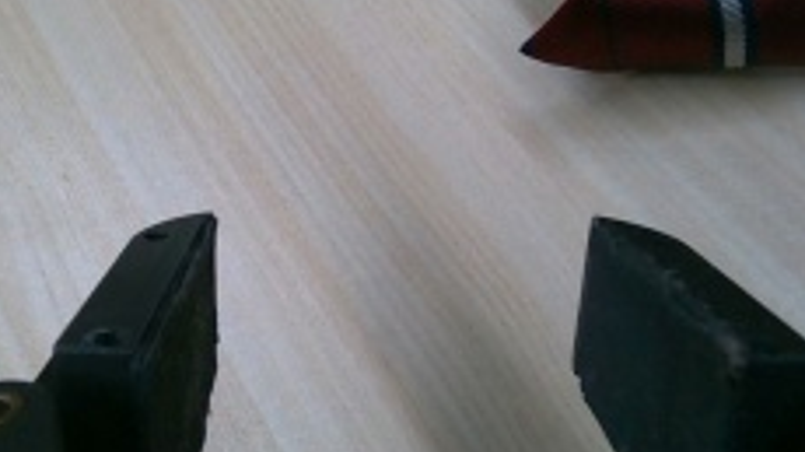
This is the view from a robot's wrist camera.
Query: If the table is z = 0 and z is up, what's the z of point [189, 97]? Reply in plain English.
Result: It's 0.0 centimeters up.
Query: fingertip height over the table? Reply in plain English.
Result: The drop is 4.3 centimeters.
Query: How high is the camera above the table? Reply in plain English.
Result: The camera is at 15.2 centimeters.
